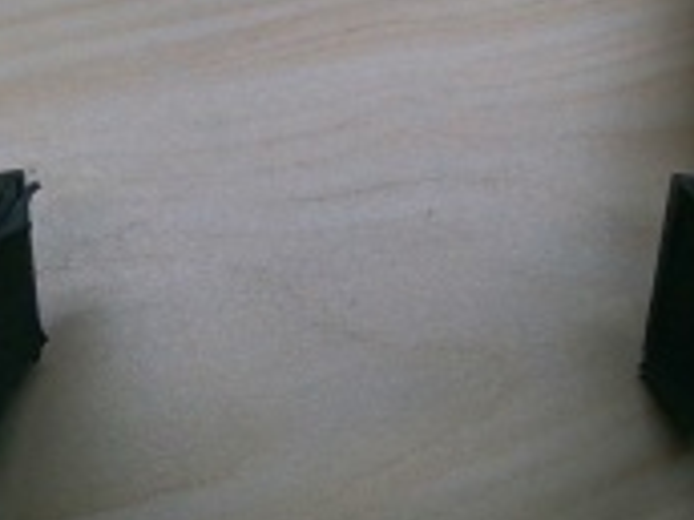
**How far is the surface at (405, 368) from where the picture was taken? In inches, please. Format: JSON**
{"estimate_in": 4.2}

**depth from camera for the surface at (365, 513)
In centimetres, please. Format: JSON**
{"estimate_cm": 10.0}

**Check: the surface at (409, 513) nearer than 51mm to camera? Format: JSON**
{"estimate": false}

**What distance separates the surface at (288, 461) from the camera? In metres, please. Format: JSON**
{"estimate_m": 0.101}

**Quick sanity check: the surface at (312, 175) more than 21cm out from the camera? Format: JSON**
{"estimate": false}

